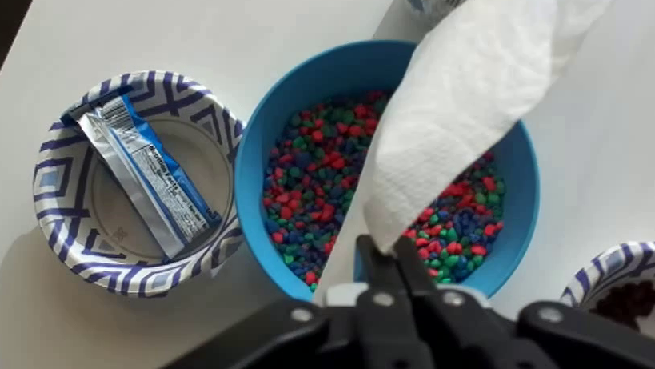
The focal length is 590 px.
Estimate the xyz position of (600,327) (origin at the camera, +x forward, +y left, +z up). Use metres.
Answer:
(0.120, -0.053, -0.028)

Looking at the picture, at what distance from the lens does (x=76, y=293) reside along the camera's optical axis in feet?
1.289

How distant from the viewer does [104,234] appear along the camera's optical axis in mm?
388

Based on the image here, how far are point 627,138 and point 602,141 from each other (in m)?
0.017

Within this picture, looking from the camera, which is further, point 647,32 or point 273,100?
point 647,32

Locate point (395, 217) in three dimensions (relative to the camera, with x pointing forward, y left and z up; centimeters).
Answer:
(15.8, -1.8, -0.9)

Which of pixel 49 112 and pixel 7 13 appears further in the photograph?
pixel 7 13

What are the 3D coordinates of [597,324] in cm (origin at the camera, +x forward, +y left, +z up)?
(12.1, -5.3, -2.8)

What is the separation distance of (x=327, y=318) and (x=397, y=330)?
0.62 inches

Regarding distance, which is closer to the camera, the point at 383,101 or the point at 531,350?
the point at 531,350

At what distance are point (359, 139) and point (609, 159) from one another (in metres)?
0.181

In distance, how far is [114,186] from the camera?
0.398 m

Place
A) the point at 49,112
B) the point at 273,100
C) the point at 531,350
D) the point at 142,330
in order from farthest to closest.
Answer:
the point at 49,112 > the point at 142,330 > the point at 273,100 > the point at 531,350

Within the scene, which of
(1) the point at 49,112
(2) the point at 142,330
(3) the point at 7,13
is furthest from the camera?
(3) the point at 7,13

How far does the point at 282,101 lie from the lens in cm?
36.1

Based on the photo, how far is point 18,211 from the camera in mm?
407

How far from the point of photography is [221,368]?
9.9cm

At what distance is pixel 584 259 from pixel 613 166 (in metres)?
0.070

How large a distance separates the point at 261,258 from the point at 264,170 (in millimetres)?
64

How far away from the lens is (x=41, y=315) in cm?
38.8

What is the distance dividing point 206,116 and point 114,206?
0.090m

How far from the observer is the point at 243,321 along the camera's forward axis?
0.380 feet

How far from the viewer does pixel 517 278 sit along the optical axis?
0.405 meters
